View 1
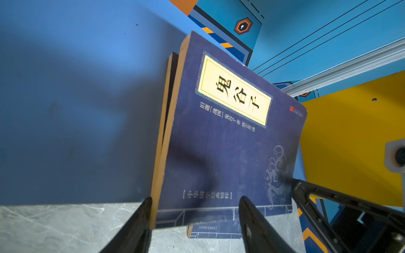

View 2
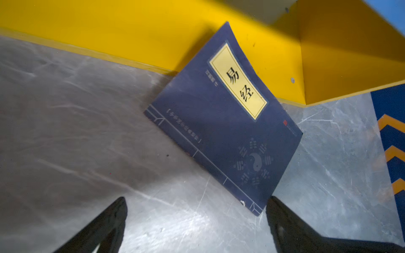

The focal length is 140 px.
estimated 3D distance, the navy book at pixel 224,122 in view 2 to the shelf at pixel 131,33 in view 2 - 5.3 inches
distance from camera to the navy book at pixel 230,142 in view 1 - 4.8 inches
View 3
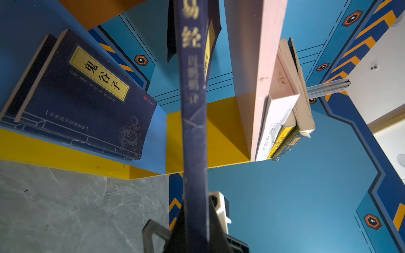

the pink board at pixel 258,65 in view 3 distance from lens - 4.1 inches
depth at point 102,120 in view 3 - 8.8 inches
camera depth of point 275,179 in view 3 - 25.6 inches
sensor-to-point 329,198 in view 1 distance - 5.4 inches
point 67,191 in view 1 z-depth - 3.2 inches
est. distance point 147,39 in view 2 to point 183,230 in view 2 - 7.7 inches
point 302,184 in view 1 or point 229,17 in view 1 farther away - point 229,17 in view 1
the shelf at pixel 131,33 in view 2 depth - 5.9 inches
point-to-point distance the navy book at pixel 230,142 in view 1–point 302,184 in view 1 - 4.0 inches
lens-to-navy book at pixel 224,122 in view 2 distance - 6.6 inches
